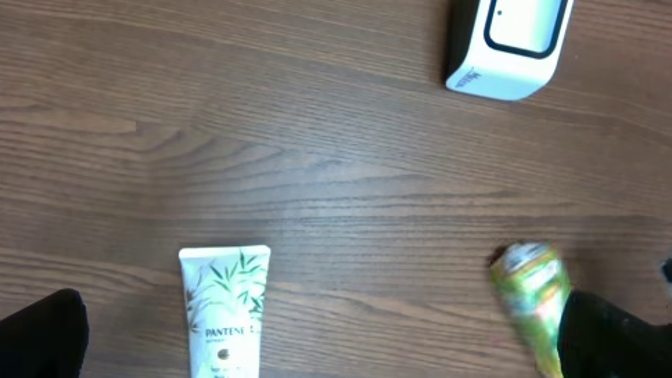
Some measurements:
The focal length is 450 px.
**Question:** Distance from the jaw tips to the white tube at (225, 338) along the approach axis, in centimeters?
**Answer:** 19.1 centimeters

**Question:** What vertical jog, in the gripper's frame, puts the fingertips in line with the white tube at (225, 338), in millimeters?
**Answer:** 221 millimeters down

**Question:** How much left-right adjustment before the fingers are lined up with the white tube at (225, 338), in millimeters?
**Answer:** 74 millimeters to the left

